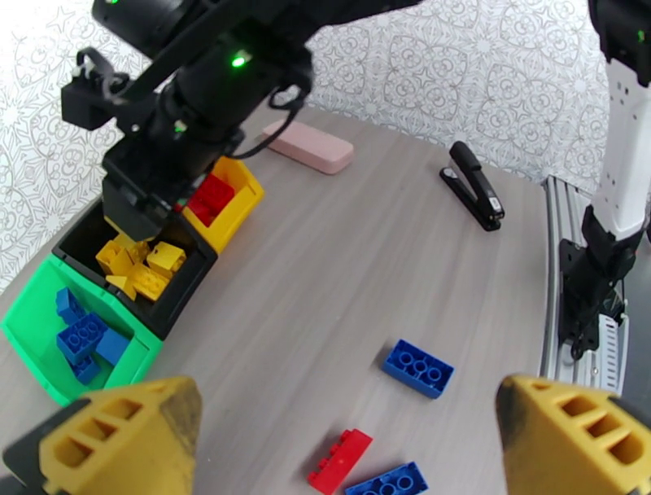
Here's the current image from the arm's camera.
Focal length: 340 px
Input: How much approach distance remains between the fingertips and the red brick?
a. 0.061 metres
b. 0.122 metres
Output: a
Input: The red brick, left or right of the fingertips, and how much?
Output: left by 0.004 metres
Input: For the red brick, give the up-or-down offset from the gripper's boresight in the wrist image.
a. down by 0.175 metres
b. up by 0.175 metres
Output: a
